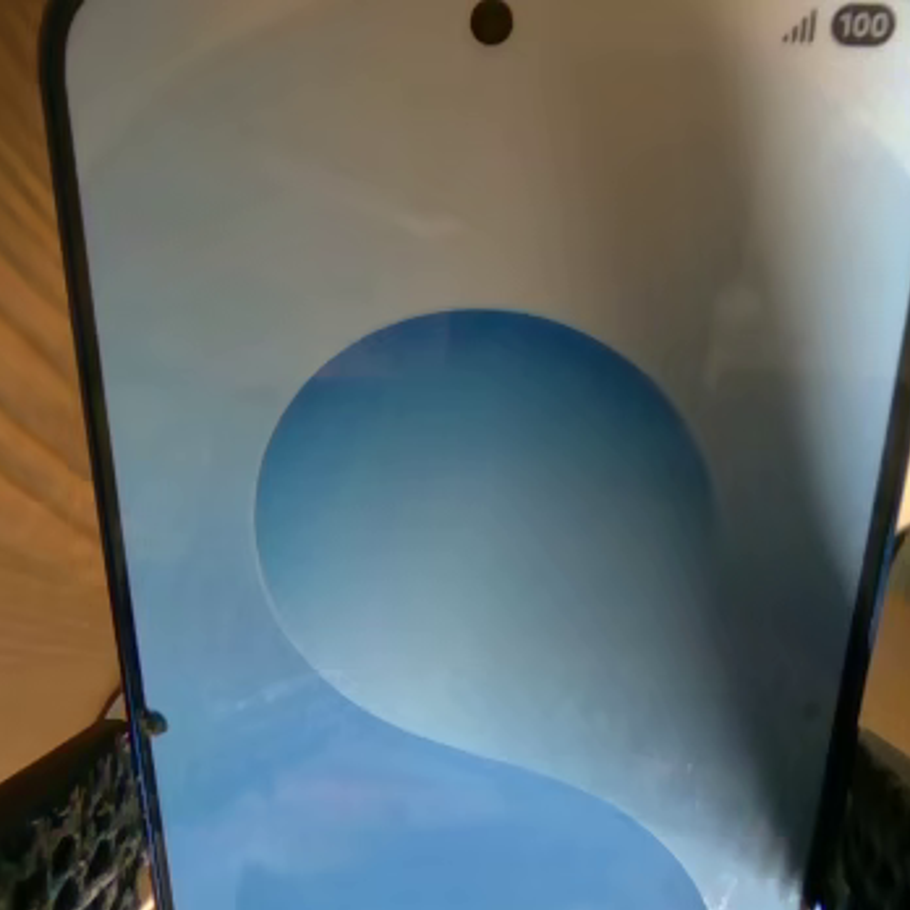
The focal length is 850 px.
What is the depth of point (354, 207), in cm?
7.4
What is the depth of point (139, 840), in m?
0.092
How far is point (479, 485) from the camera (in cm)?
8.1
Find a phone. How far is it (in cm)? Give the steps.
Pixel: (505, 247)
Edge pixels: (95, 470), (900, 470)
Span in pixels = 900 − 95 = 805 px
True span ≈ 7.7 cm
Distance = focal length × true span ÷ span in pixels = 850 × 7.7 ÷ 805 = 8.1 cm
